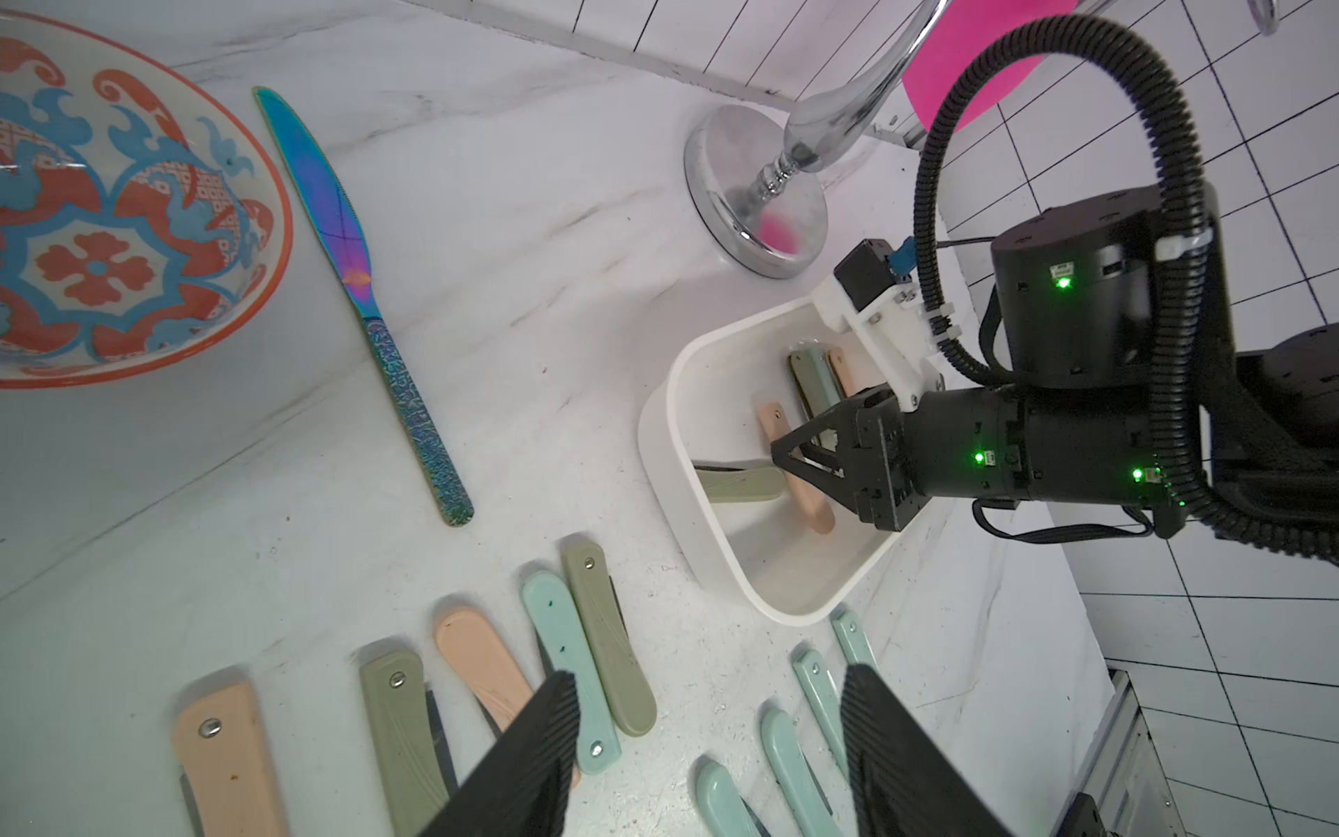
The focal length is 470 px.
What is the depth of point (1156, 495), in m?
0.189
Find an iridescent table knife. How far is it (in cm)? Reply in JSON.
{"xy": [328, 204], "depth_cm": 23.5}
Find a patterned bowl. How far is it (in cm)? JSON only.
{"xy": [146, 216], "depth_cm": 19.0}
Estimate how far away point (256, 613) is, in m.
0.187
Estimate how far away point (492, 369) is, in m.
0.263
